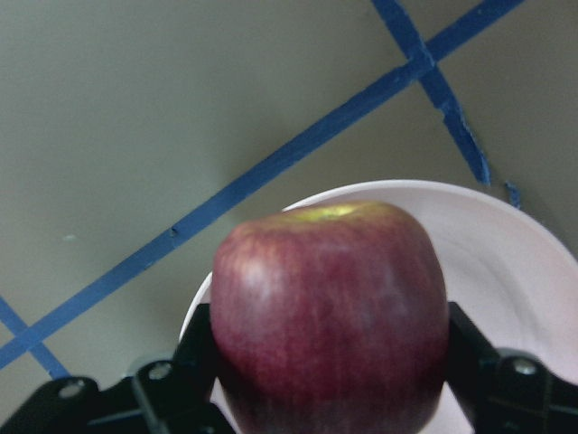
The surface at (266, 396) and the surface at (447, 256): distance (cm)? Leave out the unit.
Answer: 11.8
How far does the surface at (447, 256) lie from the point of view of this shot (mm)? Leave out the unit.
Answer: 195
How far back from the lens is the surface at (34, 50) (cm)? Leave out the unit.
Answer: 18.2
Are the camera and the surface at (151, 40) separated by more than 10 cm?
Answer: yep
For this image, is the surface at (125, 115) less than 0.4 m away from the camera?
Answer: yep
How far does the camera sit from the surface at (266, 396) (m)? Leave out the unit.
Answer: 0.112
